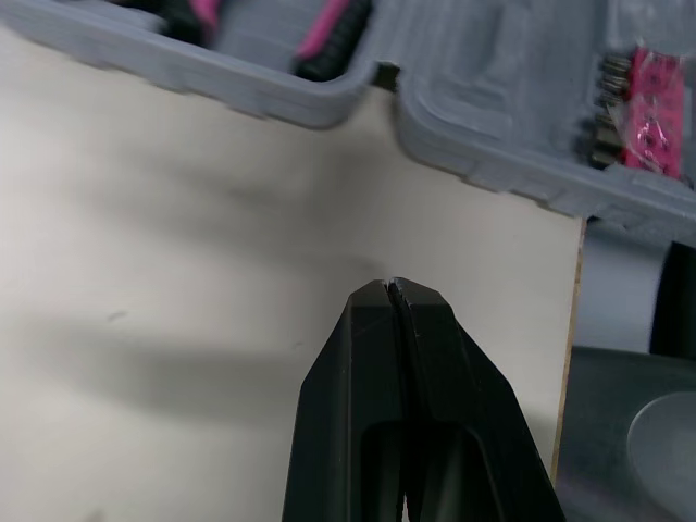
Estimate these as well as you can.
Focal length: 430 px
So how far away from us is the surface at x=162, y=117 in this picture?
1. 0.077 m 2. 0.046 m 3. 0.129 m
3
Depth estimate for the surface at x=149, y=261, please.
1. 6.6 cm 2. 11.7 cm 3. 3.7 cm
2
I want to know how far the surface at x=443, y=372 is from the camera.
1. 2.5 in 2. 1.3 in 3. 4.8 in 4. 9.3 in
1
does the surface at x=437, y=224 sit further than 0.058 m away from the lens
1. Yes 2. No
1
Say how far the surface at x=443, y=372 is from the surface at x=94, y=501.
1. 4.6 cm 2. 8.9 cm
2
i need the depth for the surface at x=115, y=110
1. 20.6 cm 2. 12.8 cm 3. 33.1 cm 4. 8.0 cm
2
